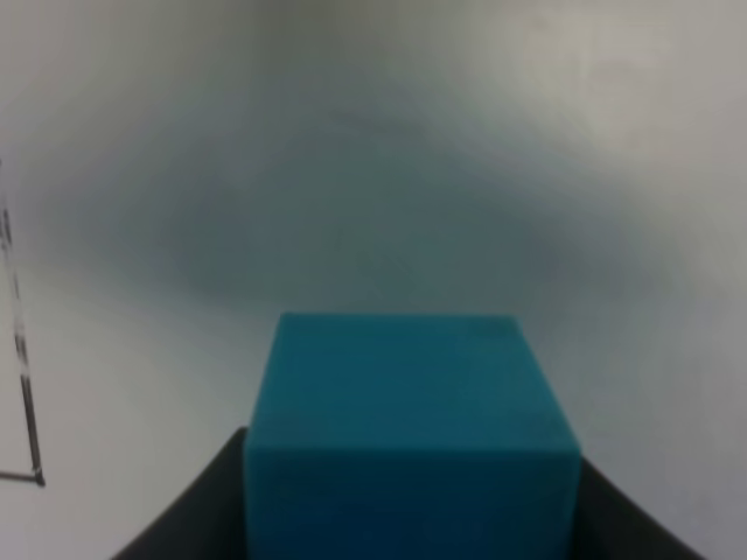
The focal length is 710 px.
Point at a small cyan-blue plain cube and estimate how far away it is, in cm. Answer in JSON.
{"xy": [411, 438], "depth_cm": 8.8}
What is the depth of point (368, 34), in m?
0.14
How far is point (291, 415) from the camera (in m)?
0.09
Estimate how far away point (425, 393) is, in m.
0.10
